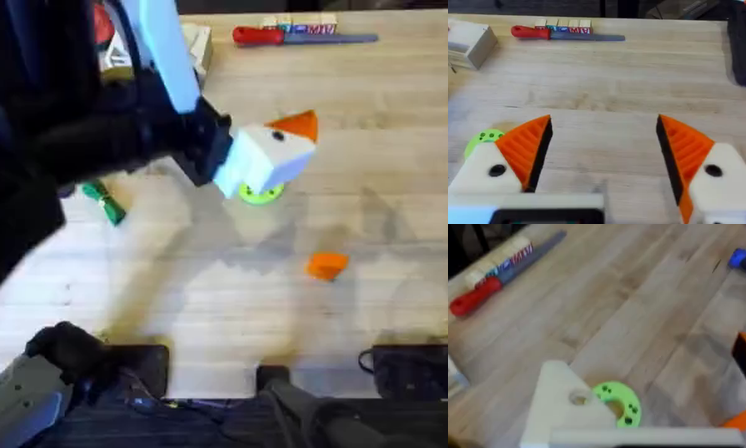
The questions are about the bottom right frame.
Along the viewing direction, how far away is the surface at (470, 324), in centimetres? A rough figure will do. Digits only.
52
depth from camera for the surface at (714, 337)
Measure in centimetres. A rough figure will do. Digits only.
51
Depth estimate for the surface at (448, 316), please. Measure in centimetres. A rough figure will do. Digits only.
53
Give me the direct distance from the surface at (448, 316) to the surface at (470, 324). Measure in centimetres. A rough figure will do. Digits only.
5
